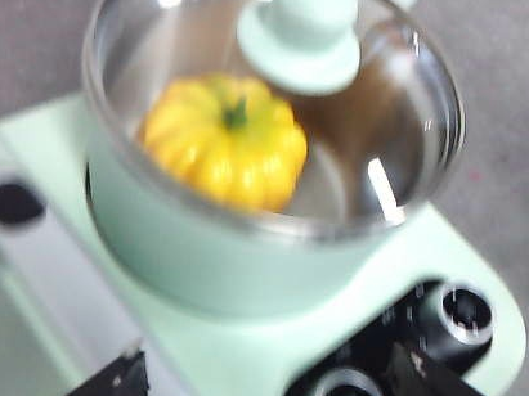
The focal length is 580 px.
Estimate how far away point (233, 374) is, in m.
0.26
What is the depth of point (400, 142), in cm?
28.2
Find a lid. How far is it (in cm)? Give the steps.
Position in the image: (264, 30)
Edge pixels: (86, 42), (463, 133)
Size in the image = √((463 - 86)² + (133 - 42)²) = 388 px
True size ≈ 15.8 cm
Depth = focal length × true size / size in the image = 580 × 15.8 / 388 = 23.6 cm
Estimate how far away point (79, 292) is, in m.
0.19
